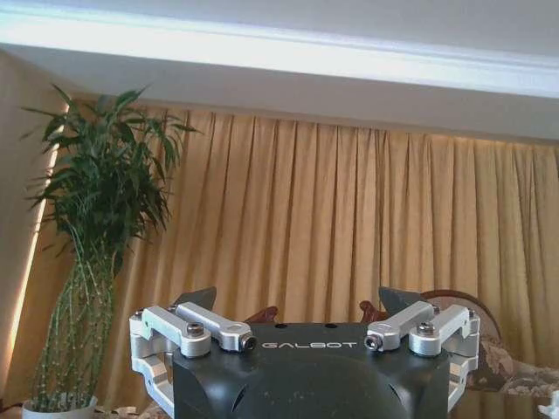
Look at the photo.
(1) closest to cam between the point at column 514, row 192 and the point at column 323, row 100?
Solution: the point at column 323, row 100
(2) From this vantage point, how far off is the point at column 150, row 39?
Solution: 2.03 meters
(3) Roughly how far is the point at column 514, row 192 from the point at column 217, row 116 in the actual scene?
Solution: 2.49 meters
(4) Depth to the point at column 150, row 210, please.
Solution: 2.20 meters
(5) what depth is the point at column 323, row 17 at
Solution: 1.89 meters
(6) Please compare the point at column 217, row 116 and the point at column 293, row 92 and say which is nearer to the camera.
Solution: the point at column 293, row 92
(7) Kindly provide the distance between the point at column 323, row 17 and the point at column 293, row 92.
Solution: 0.50 meters
